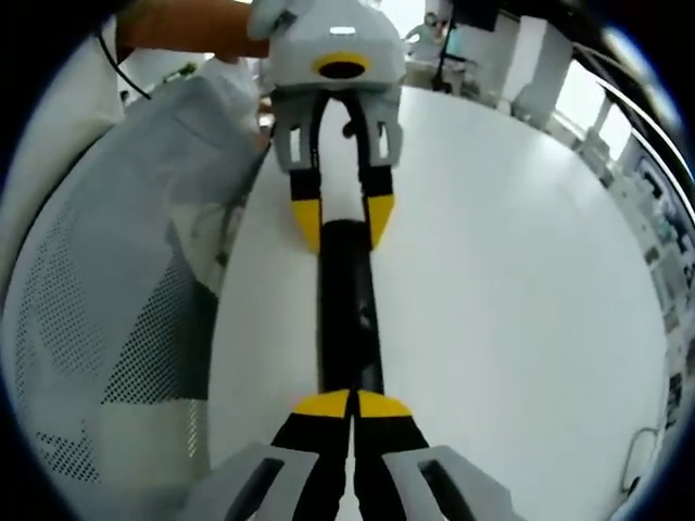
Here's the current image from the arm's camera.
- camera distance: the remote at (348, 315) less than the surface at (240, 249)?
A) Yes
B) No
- A) Yes
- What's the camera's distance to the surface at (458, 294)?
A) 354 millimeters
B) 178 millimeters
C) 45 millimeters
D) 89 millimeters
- B) 178 millimeters
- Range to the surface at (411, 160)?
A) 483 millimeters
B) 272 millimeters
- B) 272 millimeters
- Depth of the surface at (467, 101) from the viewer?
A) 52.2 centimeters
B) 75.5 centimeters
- A) 52.2 centimeters
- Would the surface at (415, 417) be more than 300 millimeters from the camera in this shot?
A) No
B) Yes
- A) No
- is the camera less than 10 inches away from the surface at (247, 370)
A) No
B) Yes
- B) Yes
